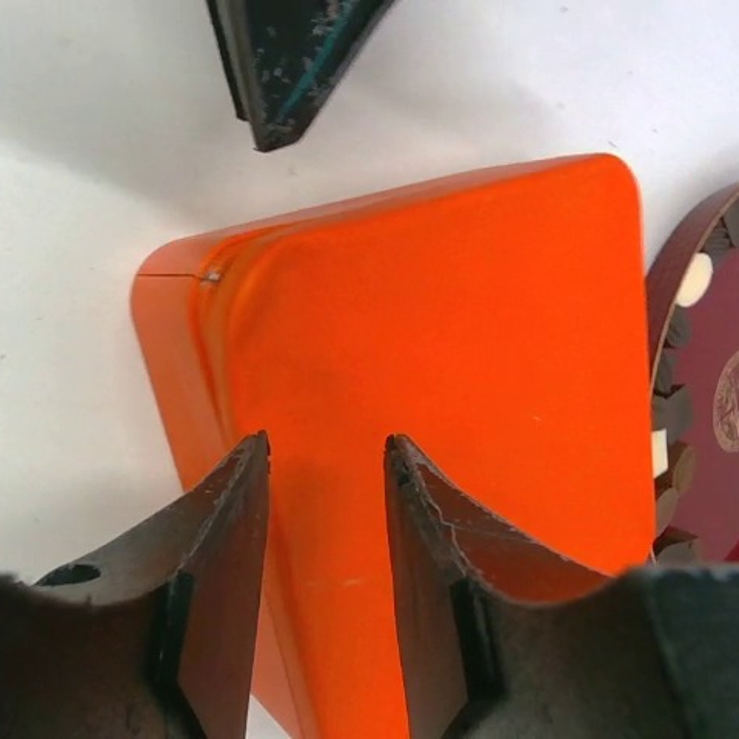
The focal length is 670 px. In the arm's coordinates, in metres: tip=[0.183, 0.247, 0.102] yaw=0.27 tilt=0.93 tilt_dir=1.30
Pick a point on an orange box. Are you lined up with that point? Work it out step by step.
Orange box: pixel (419, 311)
Where the gripper would land if lowered vertically: (266, 425)
Gap right in the picture ≈ 0.051 m
Gap up in the picture ≈ 0.027 m
Picture right, in the arm's axes = (cos(yaw), sin(yaw)) = (cos(0.27), sin(0.27)) = (0.964, 0.267)
Picture up, in the arm's axes = (-sin(yaw), cos(yaw)) = (-0.267, 0.964)
Move = gap right · picture right + gap up · picture up = 0.051 · (0.964, 0.267) + 0.027 · (-0.267, 0.964) = (0.042, 0.040) m
New position = tip + move = (0.183, 0.247) + (0.042, 0.040) = (0.225, 0.287) m
Length of the move = √(0.042² + 0.040²) = 0.058 m
Lined up (within 0.02 m)? 0.058 ≥ 0.02, so no
